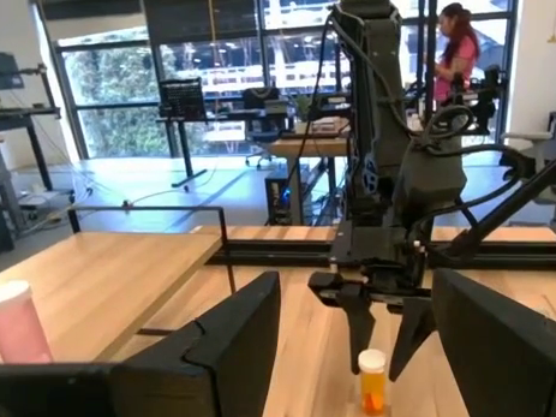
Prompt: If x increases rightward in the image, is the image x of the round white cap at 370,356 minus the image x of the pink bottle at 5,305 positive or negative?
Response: positive

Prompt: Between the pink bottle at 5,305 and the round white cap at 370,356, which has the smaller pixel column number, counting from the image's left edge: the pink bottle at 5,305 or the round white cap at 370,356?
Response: the pink bottle

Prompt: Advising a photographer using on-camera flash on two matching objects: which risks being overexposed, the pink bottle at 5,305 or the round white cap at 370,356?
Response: the pink bottle

